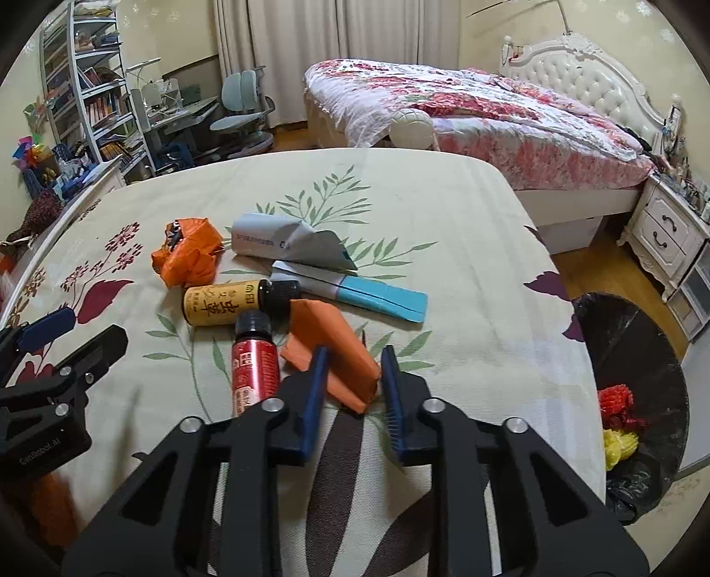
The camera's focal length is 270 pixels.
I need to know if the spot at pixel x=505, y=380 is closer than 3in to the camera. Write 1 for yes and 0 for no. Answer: 0
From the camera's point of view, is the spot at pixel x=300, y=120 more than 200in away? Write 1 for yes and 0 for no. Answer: 0
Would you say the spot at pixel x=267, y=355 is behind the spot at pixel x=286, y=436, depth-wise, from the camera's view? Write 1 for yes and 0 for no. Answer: 1
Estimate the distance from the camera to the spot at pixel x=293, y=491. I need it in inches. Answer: 3.6
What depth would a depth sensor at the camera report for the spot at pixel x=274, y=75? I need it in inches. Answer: 77.3
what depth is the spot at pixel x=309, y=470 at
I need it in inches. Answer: 3.9
